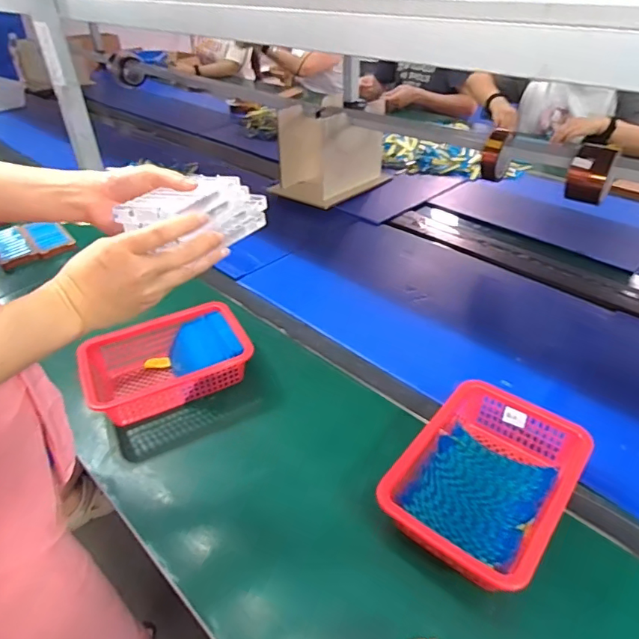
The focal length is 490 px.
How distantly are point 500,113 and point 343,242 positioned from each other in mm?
920

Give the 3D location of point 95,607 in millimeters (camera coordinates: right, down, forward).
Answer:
(-242, 311, 523)

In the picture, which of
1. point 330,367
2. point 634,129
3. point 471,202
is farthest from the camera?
point 634,129

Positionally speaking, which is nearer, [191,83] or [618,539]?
[618,539]

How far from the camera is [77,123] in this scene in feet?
3.380

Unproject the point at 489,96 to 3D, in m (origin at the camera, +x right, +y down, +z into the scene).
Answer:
(0.570, -0.746, 1.627)

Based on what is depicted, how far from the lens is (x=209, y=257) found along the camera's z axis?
0.450m

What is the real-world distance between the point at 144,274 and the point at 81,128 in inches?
32.27

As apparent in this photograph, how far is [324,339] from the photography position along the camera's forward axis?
0.770 m

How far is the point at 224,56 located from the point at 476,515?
2.623 m

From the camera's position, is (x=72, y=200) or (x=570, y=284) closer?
(x=72, y=200)

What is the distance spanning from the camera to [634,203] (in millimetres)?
1183

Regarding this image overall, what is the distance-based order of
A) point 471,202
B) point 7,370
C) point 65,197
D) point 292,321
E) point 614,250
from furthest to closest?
point 471,202, point 614,250, point 292,321, point 65,197, point 7,370

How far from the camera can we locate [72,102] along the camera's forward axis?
3.262ft

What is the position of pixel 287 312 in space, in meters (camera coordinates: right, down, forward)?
(-0.056, -0.013, 0.857)

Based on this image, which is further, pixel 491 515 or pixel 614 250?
pixel 614 250

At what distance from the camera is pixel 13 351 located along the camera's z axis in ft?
1.159

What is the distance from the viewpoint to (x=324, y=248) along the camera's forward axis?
104.1cm

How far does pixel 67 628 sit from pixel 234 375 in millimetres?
332

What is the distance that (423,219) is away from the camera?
1130 mm

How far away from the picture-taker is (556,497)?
1.616 ft

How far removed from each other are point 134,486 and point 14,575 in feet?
0.679

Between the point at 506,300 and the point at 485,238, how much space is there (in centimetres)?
24.3
